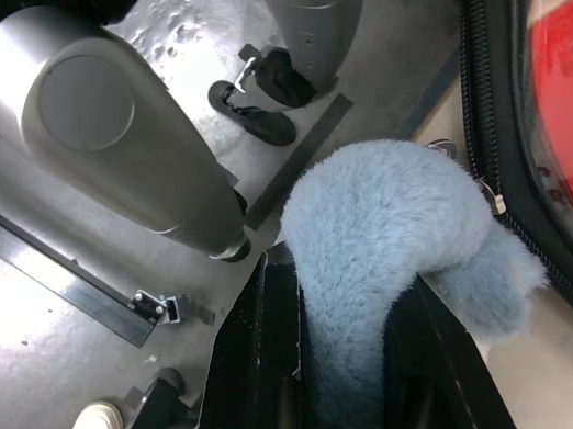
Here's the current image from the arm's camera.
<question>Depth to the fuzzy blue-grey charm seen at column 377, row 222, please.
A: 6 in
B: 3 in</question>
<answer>B</answer>
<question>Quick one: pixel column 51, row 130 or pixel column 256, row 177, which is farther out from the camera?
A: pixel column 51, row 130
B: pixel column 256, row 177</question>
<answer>B</answer>
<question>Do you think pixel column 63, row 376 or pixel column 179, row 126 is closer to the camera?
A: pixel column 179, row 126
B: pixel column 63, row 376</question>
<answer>A</answer>
